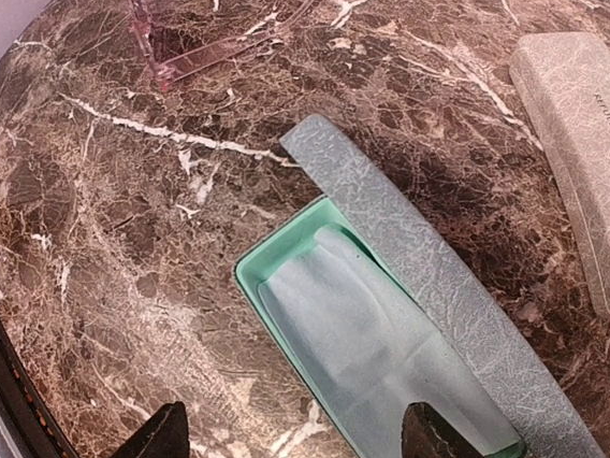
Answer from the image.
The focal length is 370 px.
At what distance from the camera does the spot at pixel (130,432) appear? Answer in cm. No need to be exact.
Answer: 18 cm or so.
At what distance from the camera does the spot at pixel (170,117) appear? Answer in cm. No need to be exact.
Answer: 24 cm or so.
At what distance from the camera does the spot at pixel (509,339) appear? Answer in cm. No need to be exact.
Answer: 8 cm or so.
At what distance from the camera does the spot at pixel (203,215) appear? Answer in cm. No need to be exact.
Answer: 21 cm or so.
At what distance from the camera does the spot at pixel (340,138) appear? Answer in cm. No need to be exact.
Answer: 11 cm or so.
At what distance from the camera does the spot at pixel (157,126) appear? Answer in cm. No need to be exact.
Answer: 24 cm or so.
